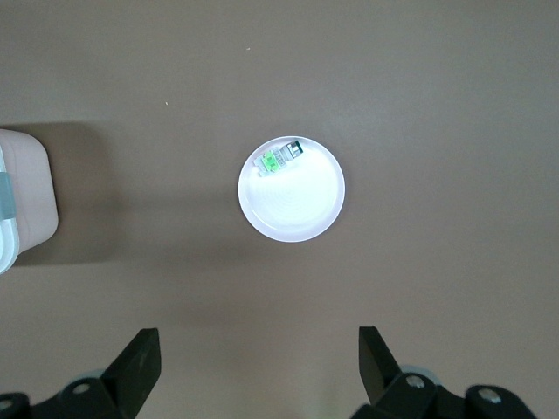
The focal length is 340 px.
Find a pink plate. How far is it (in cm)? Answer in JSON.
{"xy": [297, 209], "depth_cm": 60.8}
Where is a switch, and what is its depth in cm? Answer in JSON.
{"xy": [279, 157], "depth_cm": 56.7}
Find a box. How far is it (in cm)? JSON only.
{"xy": [23, 196], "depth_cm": 51.2}
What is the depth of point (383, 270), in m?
0.63
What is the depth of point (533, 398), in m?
0.67
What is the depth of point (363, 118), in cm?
58.1
